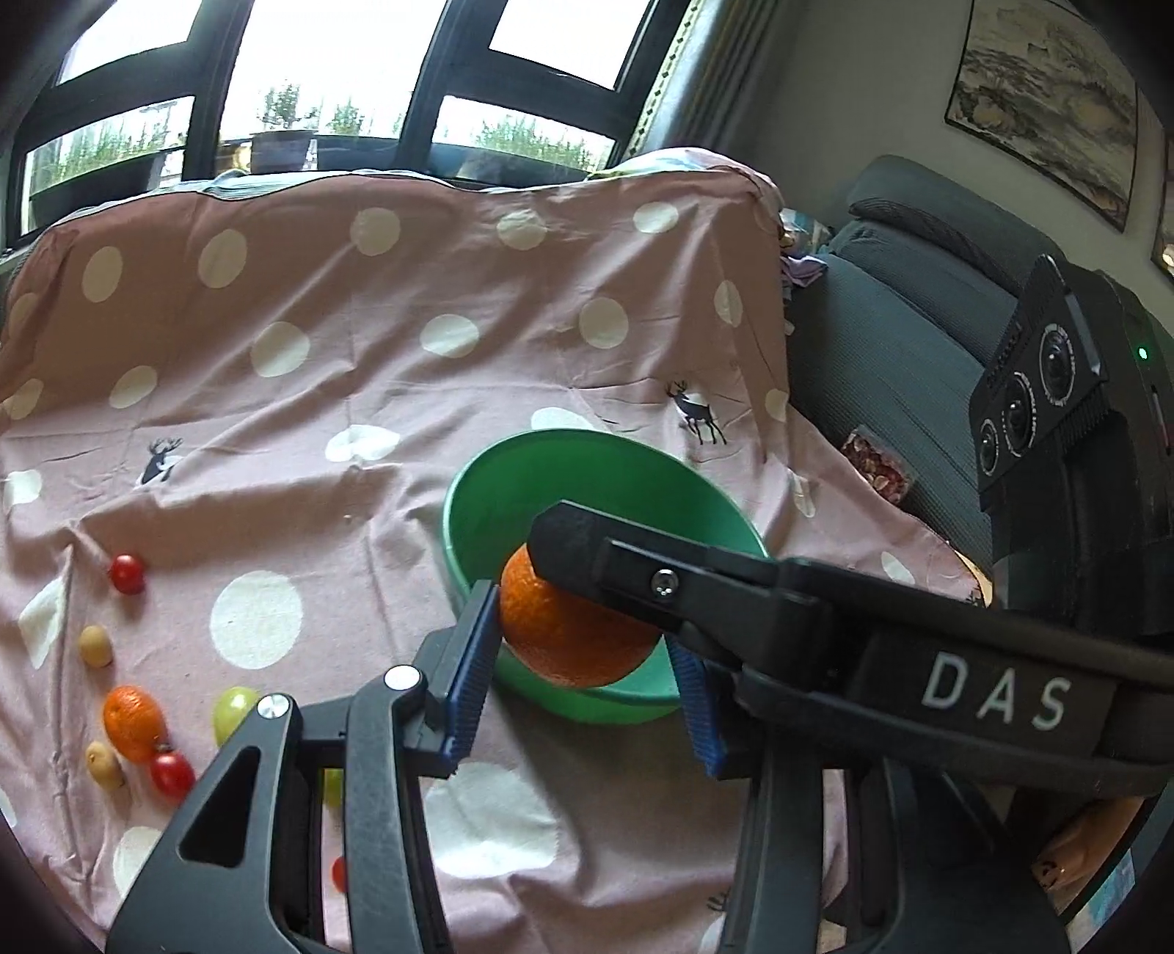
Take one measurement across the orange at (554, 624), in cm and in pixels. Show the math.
Actual span ≈ 3.8 cm
Edges: (501, 591), (630, 672)
Span in the image = √((630 - 501)² + (672 - 591)²) = 152 px
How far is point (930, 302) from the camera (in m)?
0.642
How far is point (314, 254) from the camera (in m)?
0.409
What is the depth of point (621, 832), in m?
0.185
